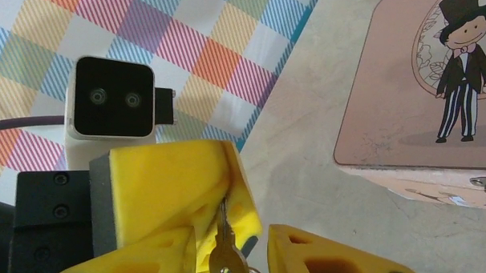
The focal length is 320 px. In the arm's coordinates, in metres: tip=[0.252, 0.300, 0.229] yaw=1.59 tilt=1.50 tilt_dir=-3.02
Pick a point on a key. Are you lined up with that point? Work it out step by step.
Key: pixel (228, 251)
Going straight down, the gripper lands at: (230, 242)
Error right in the image ≈ 0.002 m
Error up in the image ≈ -0.005 m
Image right, in the arm's axes = (cos(yaw), sin(yaw)) = (cos(1.59), sin(1.59)) = (-0.019, 1.000)
Image up, in the arm's axes = (-sin(yaw), cos(yaw)) = (-1.000, -0.019)
Move = error right · image right + error up · image up = 0.002 · (-0.019, 1.000) + (-0.005) · (-1.000, -0.019) = (0.005, 0.002) m
Target = tip + move = (0.252, 0.300) + (0.005, 0.002) = (0.257, 0.302) m
Distance to move = √(0.005² + 0.002²) = 0.005 m
Lined up (within 0.02 m)? 0.005 < 0.02, so yes
